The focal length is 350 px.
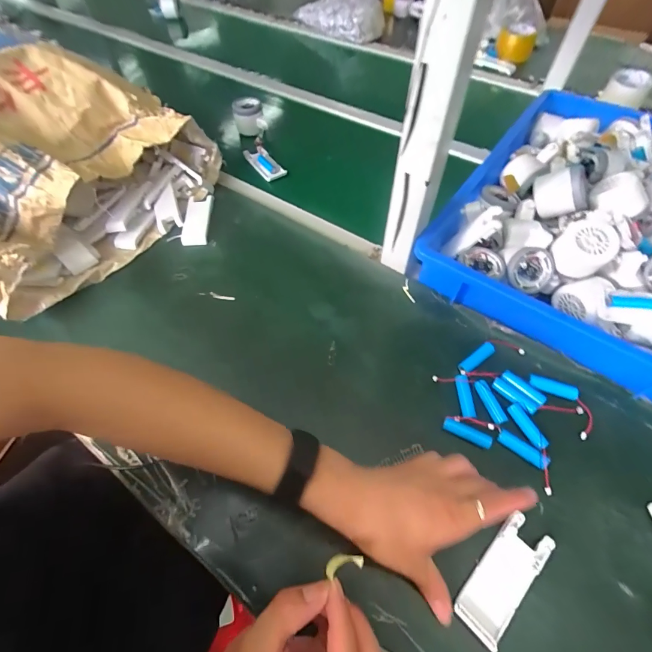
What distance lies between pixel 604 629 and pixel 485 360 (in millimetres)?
255

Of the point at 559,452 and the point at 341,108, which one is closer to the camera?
the point at 559,452

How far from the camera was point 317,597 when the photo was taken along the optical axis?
23.8 centimetres

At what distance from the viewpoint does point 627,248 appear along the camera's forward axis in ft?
1.368

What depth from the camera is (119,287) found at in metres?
0.515

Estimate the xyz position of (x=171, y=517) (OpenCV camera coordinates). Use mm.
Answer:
(-151, 186, 343)

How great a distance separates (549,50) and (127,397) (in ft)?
4.380

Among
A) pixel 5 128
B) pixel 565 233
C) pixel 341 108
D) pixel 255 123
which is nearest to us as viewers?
pixel 565 233

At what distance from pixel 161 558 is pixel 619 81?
1307mm

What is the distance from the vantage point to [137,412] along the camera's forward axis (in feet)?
0.880

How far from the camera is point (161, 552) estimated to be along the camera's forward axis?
560mm

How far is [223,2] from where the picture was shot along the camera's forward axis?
1.714 m

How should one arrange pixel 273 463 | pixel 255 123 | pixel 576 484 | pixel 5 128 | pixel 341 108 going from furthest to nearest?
pixel 341 108 → pixel 255 123 → pixel 5 128 → pixel 576 484 → pixel 273 463

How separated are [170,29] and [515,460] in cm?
180.7

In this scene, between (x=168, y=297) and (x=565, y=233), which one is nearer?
(x=565, y=233)

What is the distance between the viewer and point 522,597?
29.9cm

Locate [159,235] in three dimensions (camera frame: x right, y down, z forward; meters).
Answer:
(-0.276, -0.151, 0.585)

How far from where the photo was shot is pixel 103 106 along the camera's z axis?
0.542m

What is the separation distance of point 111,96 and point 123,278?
0.282 meters

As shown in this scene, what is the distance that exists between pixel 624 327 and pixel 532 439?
0.182m

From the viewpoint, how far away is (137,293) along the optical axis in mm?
510

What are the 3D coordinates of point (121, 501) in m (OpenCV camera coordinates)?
(-0.319, 0.275, 0.550)
